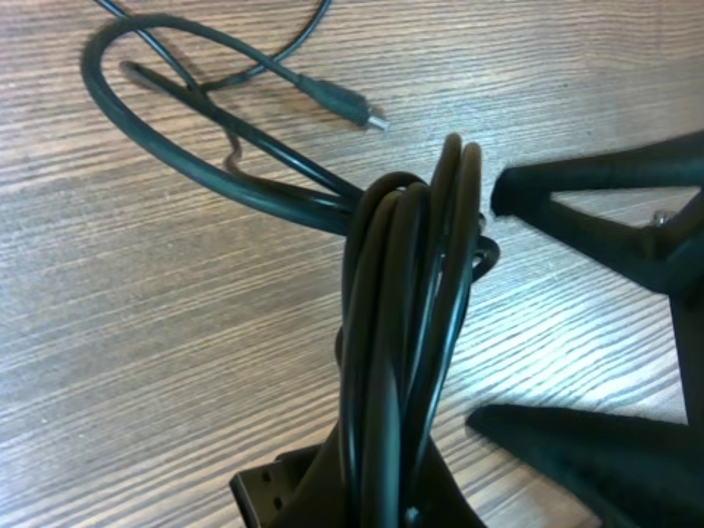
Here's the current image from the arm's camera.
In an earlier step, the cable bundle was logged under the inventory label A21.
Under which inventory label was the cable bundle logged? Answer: Label A21
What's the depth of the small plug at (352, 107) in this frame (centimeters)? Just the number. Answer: 23.1
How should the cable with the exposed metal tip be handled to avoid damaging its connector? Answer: Hold it by the black molded grip rather than pressing on or bending the metal tip.
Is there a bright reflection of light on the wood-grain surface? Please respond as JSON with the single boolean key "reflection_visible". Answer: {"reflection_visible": true}
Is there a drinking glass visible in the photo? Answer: No, there is no drinking glass visible in the photo.
